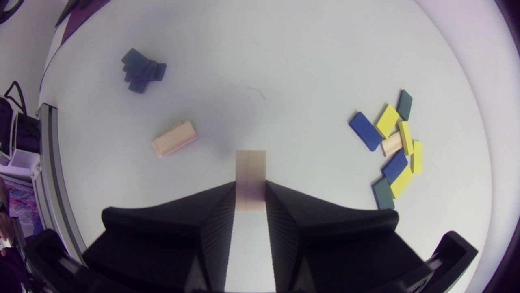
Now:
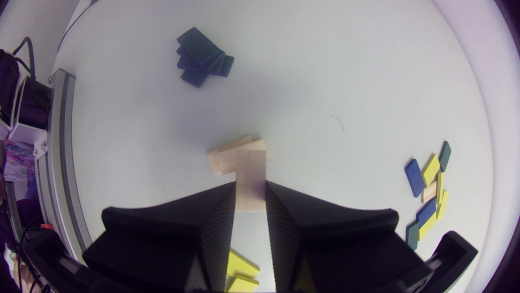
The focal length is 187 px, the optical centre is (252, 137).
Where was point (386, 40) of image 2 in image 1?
[311, 10]
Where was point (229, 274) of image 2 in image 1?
hidden
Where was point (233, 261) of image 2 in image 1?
hidden
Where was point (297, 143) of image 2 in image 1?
[221, 119]
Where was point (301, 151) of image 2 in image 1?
[226, 125]
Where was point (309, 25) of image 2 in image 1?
[228, 18]
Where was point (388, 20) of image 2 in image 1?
out of view
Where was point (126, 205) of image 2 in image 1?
[102, 201]
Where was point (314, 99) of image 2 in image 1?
[233, 78]
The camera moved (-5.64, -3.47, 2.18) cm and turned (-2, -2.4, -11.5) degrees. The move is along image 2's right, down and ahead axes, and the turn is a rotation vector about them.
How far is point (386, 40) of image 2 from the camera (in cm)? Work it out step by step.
In image 1: (311, 10)
Lens distortion: too large to triangulate
Depth by eye ≈ 18.0 cm
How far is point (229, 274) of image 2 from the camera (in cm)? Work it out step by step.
In image 1: hidden, so can't triangulate
Depth by eye ≈ 13.4 cm
